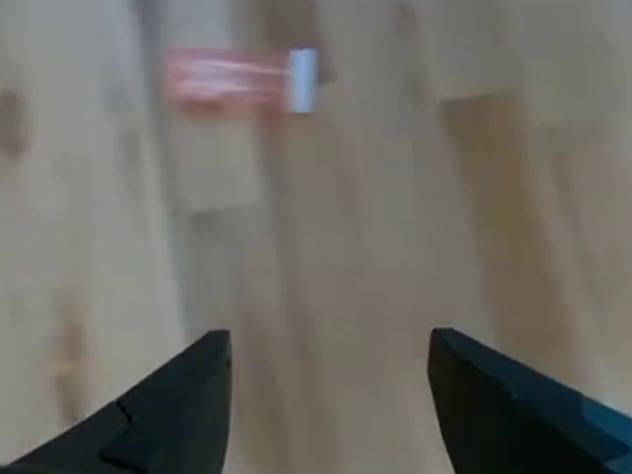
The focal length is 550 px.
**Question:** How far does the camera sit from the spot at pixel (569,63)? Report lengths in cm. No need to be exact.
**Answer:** 27 cm or so.

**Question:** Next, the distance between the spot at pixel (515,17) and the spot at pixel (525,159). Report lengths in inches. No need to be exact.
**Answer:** Straight line: 3 in.

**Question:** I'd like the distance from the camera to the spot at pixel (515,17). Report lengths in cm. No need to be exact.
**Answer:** Somewhere near 28 cm.

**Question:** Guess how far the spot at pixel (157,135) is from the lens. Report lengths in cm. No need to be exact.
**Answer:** It's 25 cm away.

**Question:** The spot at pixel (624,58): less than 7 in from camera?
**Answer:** no

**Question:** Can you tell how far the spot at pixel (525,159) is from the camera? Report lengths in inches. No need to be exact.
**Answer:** I'd estimate 10 in.

